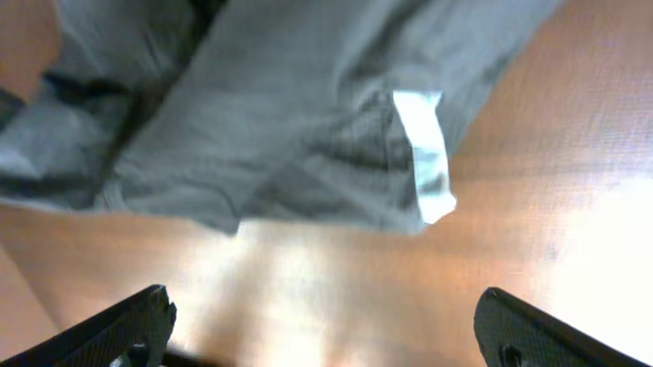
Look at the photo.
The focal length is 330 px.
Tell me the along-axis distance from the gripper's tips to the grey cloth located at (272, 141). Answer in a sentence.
The fingertips would come level with the grey cloth located at (272, 141) after a forward move of 8.2 in.
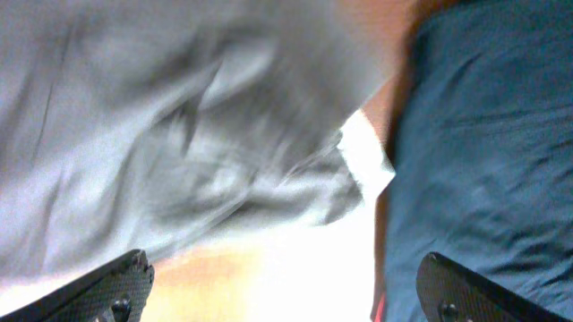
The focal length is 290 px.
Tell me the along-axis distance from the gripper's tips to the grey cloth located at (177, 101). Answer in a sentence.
The fingertips would come level with the grey cloth located at (177, 101) after a forward move of 6.9 in.
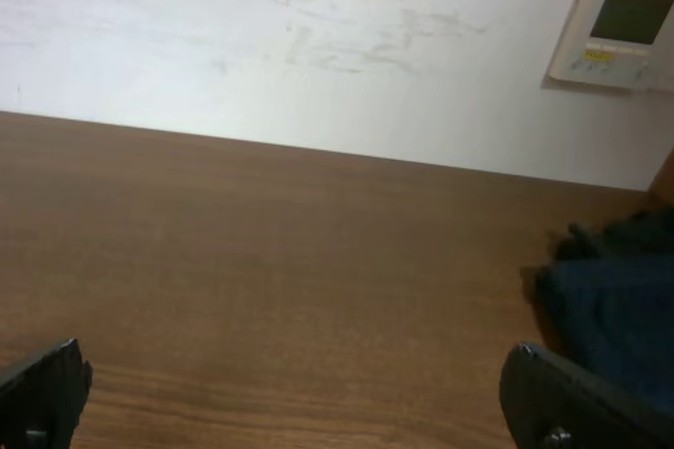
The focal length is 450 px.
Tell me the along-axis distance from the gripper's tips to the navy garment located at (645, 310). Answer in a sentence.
The fingertips would come level with the navy garment located at (645, 310) after a forward move of 8.7 in.
